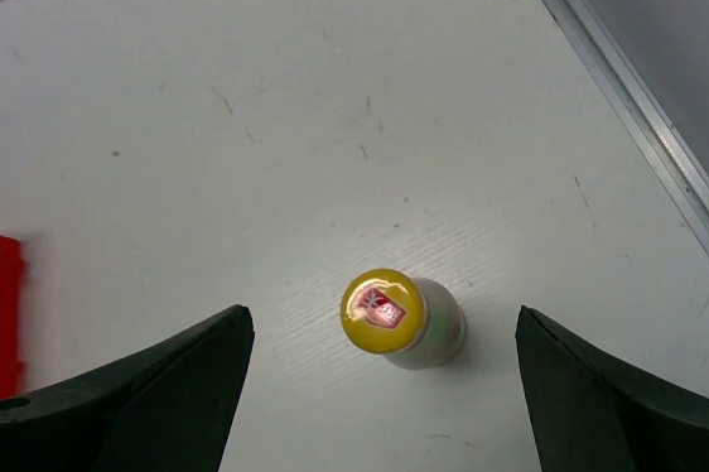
distance from fingertips to the red three-compartment tray near <13, 266>?
Options: 186 millimetres | 282 millimetres | 428 millimetres
Answer: 428 millimetres
